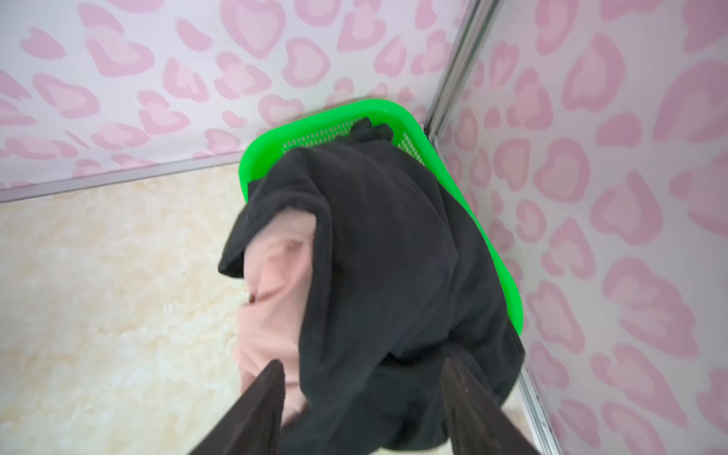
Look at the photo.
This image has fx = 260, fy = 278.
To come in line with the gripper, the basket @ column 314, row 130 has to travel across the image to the right.
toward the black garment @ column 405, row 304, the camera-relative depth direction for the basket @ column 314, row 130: closer
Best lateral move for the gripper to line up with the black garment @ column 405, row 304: right.
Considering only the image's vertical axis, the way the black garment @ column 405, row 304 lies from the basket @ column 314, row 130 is down.
